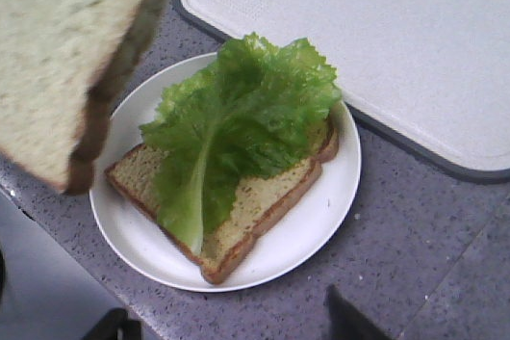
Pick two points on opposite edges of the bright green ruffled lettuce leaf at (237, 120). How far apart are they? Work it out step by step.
True span ≈ 13.7 cm
Edges: (156, 194), (316, 50)
Apparent span = √((316 - 156)² + (194 - 50)²) = 215 px
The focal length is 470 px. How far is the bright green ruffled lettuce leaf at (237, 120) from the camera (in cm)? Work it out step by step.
Distance = focal length · true span / apparent span = 470 · 13.7 / 215 = 29.9 cm
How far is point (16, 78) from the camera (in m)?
0.188
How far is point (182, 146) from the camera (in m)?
0.306
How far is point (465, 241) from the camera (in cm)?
28.6
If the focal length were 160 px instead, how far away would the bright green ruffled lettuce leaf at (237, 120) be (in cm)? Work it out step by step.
Distance = focal length · true span / apparent span = 160 · 13.7 / 215 = 10.2 cm
